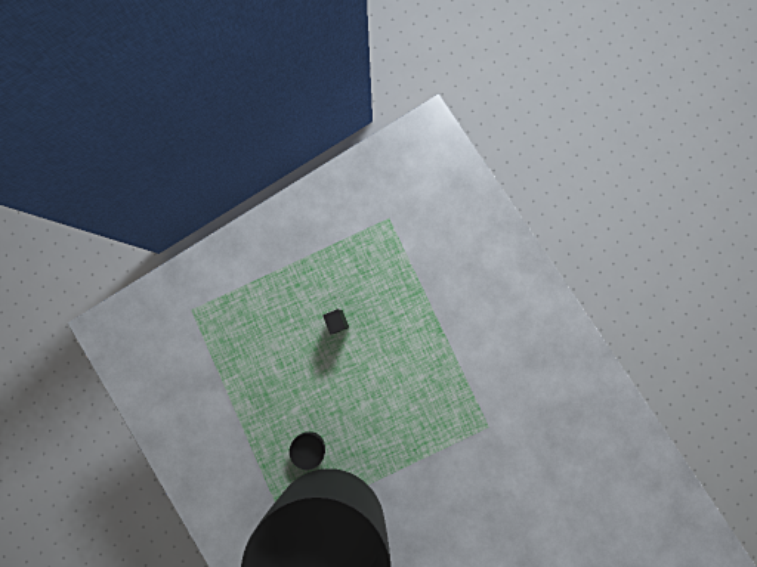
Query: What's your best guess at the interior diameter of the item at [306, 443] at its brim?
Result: 5.5 cm
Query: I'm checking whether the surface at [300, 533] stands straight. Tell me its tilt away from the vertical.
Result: 90°
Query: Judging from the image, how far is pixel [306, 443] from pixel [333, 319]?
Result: 22.9 cm
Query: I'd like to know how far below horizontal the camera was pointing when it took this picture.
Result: 85°
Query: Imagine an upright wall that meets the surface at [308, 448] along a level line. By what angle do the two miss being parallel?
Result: 89°
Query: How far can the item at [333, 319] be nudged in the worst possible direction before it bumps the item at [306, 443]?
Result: 16.3 cm
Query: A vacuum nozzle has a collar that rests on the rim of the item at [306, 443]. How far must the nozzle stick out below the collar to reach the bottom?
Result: 3.6 cm
